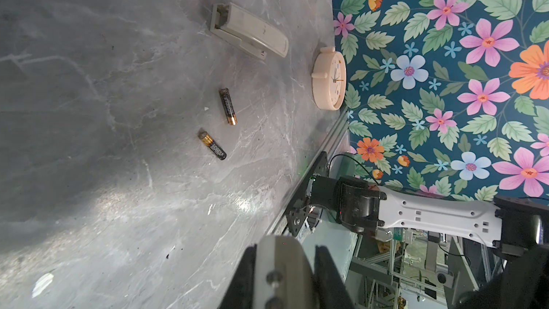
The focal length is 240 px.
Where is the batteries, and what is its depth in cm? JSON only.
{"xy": [227, 105], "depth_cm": 29.7}
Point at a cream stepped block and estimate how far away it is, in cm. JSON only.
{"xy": [249, 29], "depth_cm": 27.3}
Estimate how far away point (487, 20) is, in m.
0.518
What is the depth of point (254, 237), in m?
0.381
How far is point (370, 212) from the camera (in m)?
0.440
